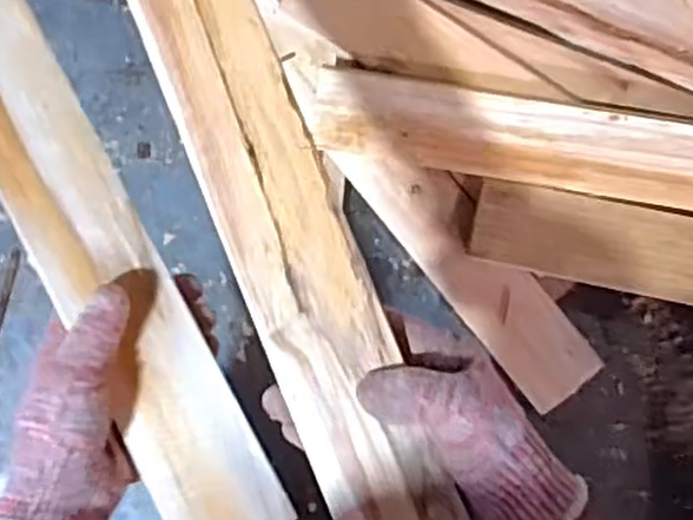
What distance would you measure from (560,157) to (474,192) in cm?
7.6

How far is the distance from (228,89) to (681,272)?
0.42 meters

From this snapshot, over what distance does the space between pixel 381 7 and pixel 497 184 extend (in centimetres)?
16.9

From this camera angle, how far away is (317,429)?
46.4 cm

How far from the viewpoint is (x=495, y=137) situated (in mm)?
657

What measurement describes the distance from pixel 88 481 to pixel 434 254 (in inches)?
13.44

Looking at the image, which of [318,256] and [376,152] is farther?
[376,152]

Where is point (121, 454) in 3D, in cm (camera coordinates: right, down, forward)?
(-13.1, 11.1, 49.4)

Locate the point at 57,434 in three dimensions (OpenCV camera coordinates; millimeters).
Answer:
(-157, 93, 458)

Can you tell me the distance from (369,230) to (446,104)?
5.15 inches

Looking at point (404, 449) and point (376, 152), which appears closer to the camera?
point (404, 449)

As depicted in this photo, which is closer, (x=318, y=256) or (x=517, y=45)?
(x=318, y=256)

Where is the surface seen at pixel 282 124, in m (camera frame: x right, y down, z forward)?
(-0.036, -0.076, 0.462)

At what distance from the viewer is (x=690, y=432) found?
0.73m

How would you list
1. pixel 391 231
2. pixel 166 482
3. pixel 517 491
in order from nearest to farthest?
1. pixel 517 491
2. pixel 166 482
3. pixel 391 231

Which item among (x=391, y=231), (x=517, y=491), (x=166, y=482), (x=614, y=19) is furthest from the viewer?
(x=391, y=231)

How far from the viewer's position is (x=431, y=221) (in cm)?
69.9

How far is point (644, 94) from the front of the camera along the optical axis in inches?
26.03

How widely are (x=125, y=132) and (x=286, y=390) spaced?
366mm

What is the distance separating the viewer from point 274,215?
1.519 feet

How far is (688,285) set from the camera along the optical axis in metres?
0.69

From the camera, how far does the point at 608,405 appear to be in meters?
0.73

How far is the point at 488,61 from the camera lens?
0.65 meters
